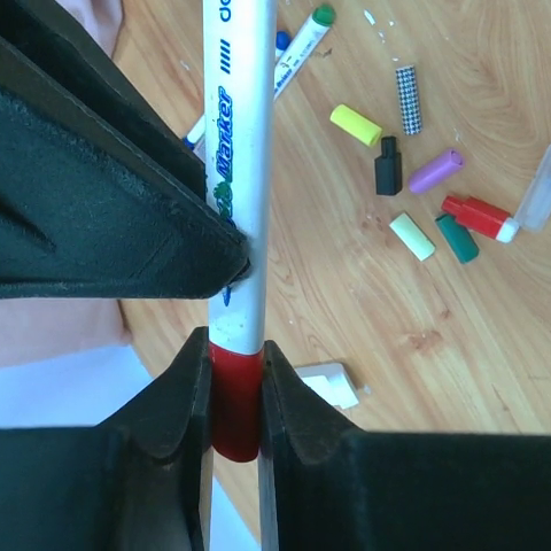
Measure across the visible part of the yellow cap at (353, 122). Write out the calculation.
Real size: about 3.2 cm
Endpoints: (334, 110), (378, 139)
Size in pixels = sqrt((378 - 334)^2 + (139 - 110)^2) = 53 px
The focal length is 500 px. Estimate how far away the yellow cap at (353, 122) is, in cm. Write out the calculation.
Depth = focal length * real size / size in pixels = 500 * 3.2 / 53 = 30.2 cm
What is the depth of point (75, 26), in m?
0.112
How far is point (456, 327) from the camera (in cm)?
32.4
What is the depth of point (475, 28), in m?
0.237
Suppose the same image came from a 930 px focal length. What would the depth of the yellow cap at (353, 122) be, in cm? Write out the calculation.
Depth = focal length * real size / size in pixels = 930 * 3.2 / 53 = 56.2 cm
